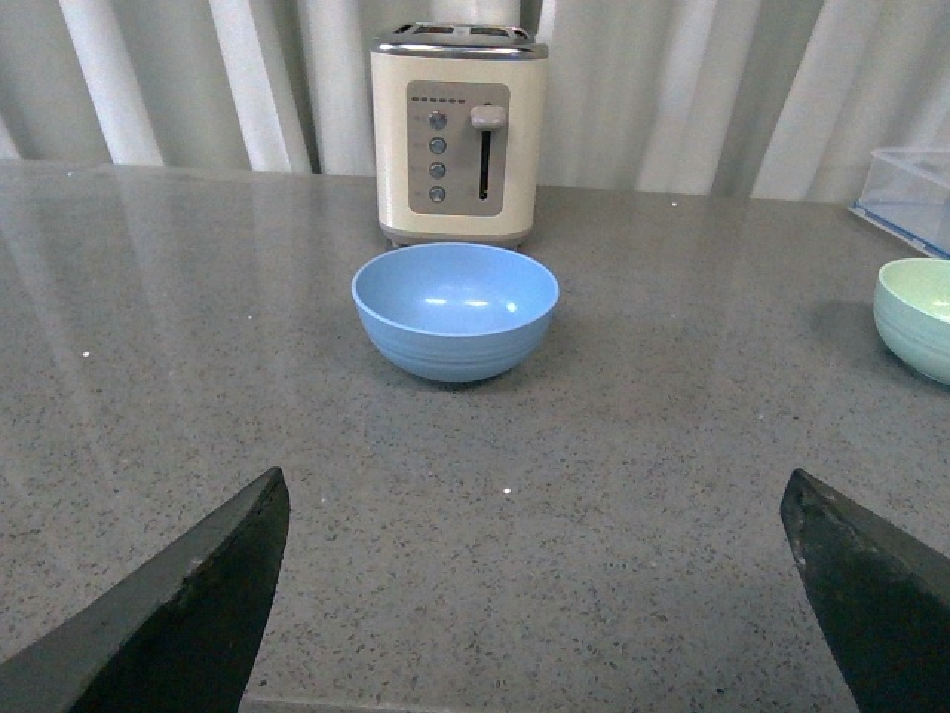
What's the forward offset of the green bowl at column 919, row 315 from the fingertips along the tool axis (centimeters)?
Approximately 27.4 cm.
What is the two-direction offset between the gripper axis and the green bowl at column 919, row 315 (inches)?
Right 11.2 in; down 3.8 in.
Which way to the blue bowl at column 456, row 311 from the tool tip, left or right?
Left.
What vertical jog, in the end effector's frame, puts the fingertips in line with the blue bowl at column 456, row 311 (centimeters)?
Down 12.2 cm.
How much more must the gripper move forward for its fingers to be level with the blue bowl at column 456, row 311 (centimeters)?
Approximately 33.6 cm.
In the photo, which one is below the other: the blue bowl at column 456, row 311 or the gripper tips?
The gripper tips.
